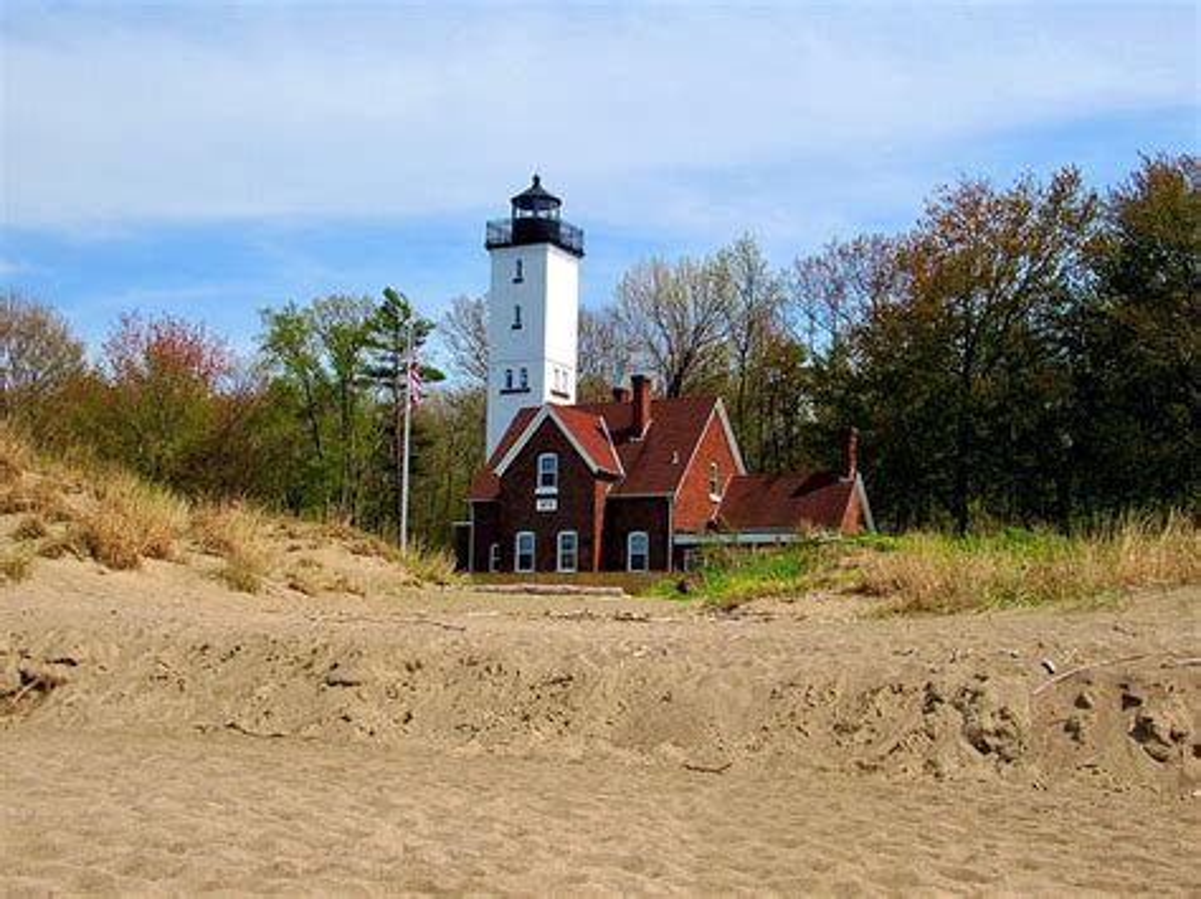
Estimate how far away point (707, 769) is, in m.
9.227
